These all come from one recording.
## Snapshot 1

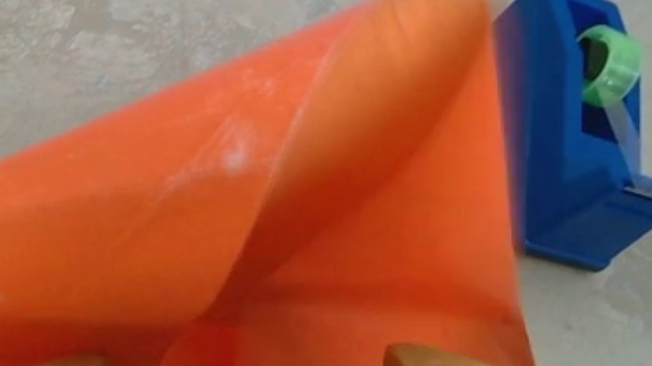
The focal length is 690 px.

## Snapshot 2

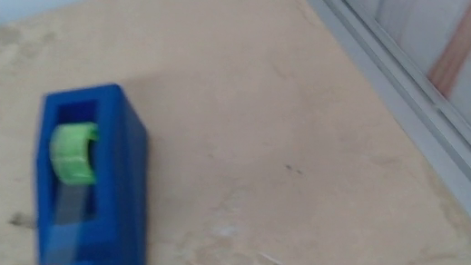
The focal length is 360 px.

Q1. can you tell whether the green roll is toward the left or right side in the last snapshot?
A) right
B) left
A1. B

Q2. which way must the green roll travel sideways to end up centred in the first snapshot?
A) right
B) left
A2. B

